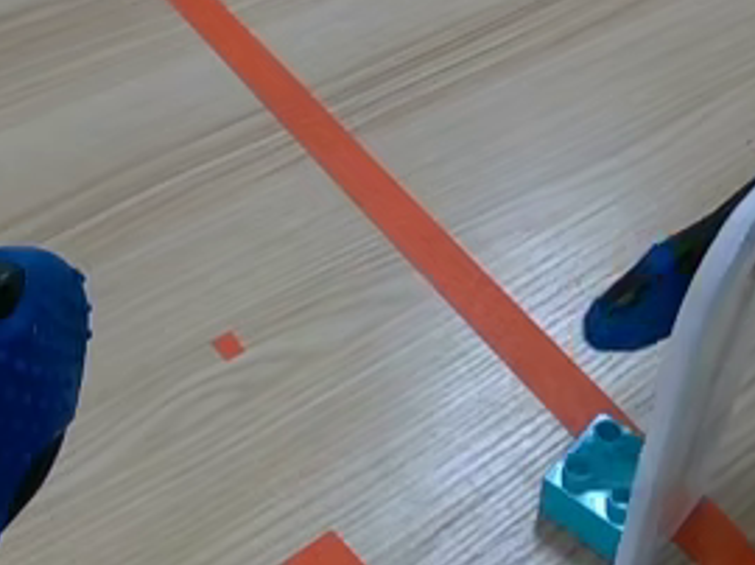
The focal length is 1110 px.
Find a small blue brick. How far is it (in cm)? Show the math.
Position in the image: (594, 490)
Edge pixels: (569, 534), (633, 435)
Span in pixels = √((633 - 569)² + (534 - 435)²) = 118 px
Real span ≈ 3.6 cm
Depth = focal length · real span / span in pixels = 1110 · 3.6 / 118 = 33.9 cm
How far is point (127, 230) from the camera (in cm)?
41.4
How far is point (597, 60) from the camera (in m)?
0.49
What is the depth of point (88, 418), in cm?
36.1
